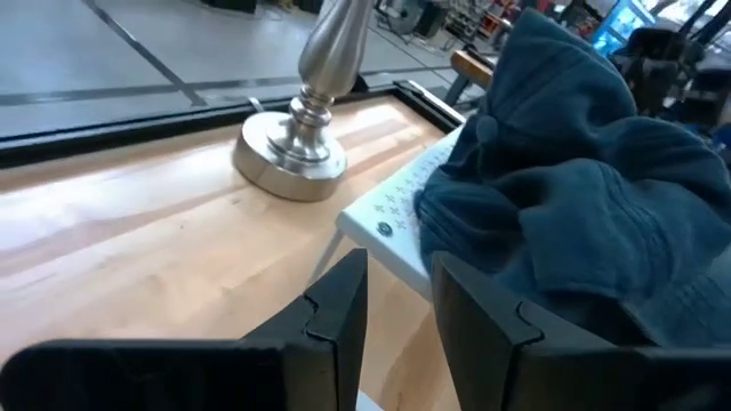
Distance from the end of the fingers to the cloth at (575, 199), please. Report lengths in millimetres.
98 mm
